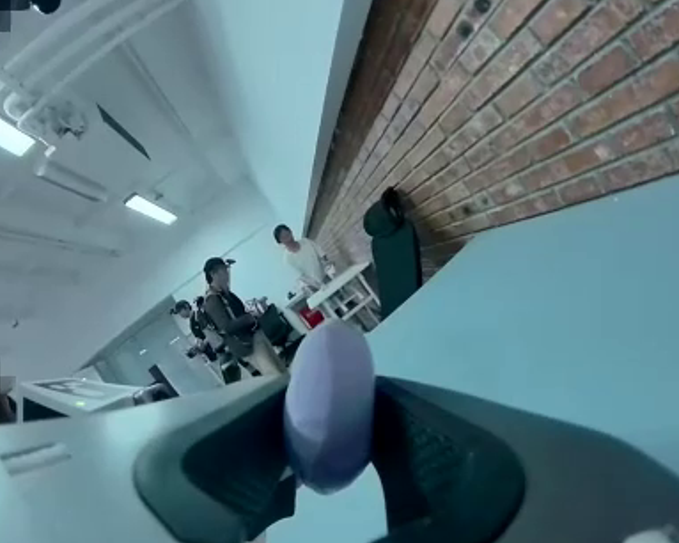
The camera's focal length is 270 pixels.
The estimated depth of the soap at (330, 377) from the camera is 9 centimeters.
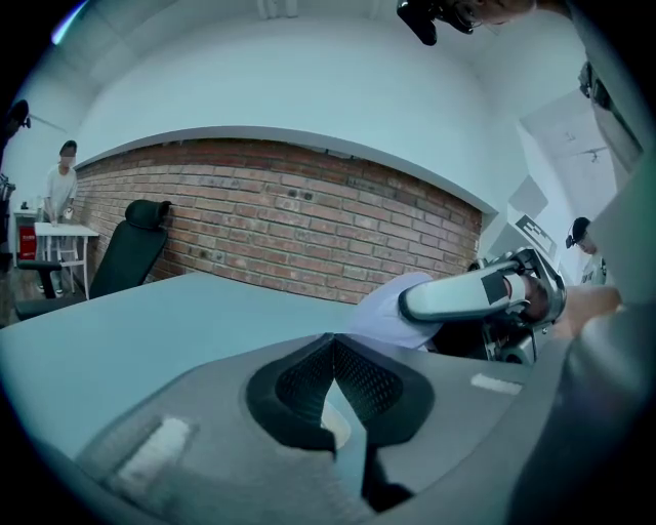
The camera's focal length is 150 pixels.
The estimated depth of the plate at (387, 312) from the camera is 10 centimeters.
